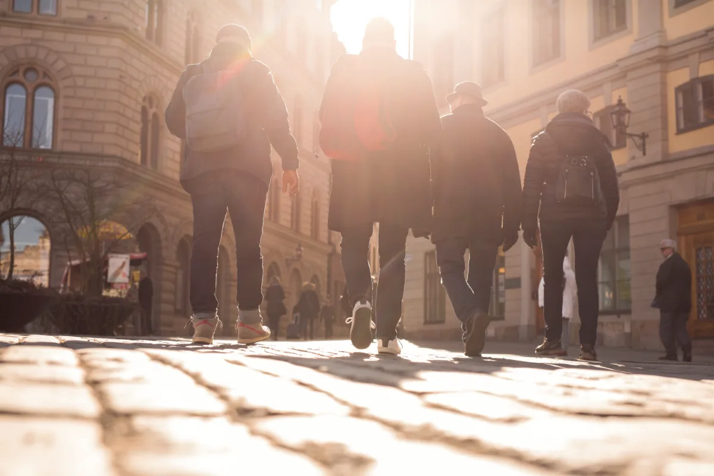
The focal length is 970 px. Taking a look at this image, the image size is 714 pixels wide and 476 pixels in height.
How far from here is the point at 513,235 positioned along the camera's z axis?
7.01m

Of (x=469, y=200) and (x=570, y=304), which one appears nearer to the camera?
(x=469, y=200)

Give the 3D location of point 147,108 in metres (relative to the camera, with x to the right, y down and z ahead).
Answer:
(-6.32, -3.90, 29.34)

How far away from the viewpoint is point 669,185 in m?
19.5

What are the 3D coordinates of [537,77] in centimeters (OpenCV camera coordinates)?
(440, -392, 2373)

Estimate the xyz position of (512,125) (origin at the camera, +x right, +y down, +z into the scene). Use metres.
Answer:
(3.96, -2.87, 24.78)

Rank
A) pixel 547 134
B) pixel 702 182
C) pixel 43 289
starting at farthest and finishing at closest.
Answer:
pixel 702 182
pixel 43 289
pixel 547 134

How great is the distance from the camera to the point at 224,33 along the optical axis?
21.4ft

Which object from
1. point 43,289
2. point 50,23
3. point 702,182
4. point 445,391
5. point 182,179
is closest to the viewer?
point 445,391

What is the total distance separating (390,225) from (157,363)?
9.19ft

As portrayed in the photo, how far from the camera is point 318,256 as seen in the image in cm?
4488

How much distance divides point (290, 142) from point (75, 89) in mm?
21996

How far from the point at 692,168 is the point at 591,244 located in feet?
41.2

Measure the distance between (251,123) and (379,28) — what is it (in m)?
1.06

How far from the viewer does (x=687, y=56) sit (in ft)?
63.6

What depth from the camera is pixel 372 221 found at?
608 cm

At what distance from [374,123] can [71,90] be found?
2276 cm

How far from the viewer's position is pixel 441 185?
6.71m

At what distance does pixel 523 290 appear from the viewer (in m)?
23.0

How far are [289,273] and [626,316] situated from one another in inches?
855

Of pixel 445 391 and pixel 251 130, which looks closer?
pixel 445 391

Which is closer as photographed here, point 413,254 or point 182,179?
point 182,179

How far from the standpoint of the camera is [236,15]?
119 ft
